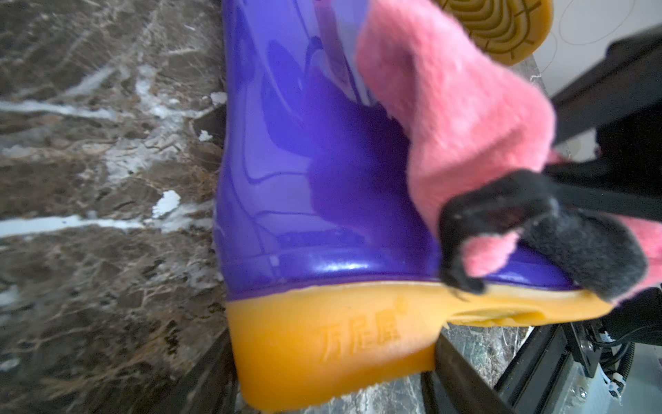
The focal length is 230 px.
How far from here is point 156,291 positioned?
3.64 inches

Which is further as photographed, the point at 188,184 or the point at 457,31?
the point at 188,184

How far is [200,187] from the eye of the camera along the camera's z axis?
10.9cm

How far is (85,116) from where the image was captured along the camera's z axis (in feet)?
0.306

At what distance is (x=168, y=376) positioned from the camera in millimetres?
89

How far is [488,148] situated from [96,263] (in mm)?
139

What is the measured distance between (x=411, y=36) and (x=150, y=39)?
0.122 m

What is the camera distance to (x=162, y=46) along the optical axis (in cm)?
11.4

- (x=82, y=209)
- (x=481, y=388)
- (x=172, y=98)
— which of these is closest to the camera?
(x=481, y=388)

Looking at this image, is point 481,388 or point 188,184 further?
point 188,184

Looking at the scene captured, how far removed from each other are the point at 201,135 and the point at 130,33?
53 mm

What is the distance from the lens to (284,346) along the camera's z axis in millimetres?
66

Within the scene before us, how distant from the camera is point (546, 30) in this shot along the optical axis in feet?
0.761

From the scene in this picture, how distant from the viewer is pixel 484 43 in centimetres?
25.5

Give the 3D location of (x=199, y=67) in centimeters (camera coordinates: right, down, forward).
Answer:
(-6.8, -6.9, 12.1)

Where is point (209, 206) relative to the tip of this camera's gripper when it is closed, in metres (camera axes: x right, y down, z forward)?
(-0.056, -0.050, 0.014)

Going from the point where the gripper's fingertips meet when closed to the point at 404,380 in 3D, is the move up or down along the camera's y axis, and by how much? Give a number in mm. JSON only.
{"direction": "down", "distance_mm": 51}

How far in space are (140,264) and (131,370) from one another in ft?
0.116

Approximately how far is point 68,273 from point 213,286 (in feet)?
0.155

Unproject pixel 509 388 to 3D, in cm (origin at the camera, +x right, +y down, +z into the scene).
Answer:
(15.5, 14.6, 19.7)

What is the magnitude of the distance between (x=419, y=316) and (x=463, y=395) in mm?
21

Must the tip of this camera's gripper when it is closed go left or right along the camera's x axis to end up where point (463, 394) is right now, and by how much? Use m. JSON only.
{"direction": "right", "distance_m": 0.038}

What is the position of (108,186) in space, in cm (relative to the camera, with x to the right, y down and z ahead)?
(-8.8, -0.7, 9.2)

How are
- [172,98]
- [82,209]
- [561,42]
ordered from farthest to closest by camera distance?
[561,42]
[172,98]
[82,209]

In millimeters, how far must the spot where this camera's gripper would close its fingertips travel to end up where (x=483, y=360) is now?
172

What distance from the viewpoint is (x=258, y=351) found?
0.067 metres

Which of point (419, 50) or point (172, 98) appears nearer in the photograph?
point (419, 50)
